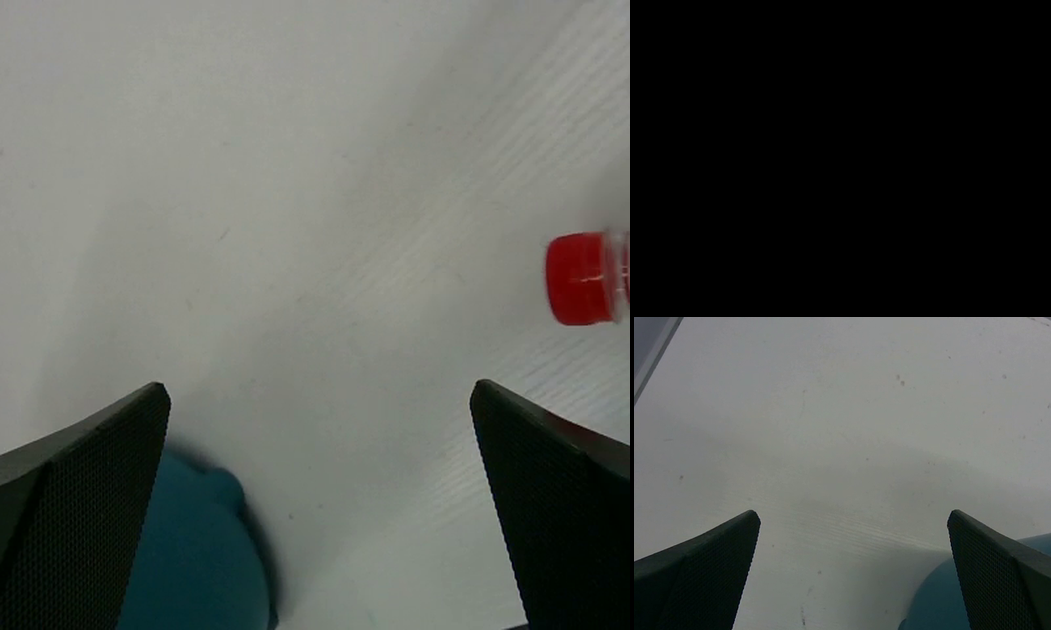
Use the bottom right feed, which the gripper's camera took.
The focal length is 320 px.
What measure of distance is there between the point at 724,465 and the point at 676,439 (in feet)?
0.207

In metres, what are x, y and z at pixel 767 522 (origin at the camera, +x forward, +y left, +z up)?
(0.377, 0.086, -0.057)

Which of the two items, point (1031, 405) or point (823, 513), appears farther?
point (1031, 405)

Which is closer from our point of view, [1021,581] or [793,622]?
[1021,581]

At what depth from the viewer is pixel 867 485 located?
16.05 inches

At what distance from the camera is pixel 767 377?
42.8 centimetres

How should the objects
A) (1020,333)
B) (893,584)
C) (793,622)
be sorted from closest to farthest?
(793,622)
(893,584)
(1020,333)

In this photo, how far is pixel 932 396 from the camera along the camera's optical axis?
0.462 meters

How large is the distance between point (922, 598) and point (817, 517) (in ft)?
0.509

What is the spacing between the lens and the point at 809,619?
354 millimetres

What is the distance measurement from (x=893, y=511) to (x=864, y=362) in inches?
8.64

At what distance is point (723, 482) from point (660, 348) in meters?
0.196

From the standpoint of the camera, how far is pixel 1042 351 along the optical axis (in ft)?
1.721

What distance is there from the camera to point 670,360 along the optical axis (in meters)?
0.413

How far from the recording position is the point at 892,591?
376 millimetres

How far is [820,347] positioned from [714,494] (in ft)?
0.805

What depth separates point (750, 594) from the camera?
352 mm

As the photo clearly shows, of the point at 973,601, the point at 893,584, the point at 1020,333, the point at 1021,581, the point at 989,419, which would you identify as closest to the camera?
the point at 1021,581

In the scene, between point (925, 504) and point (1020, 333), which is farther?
point (1020, 333)

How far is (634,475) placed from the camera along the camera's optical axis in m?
0.369

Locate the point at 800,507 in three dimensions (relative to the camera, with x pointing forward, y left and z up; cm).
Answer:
(38.7, 5.0, -4.2)

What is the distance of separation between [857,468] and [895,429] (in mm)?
80

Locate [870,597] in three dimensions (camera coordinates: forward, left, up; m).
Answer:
(0.370, -0.033, -0.147)
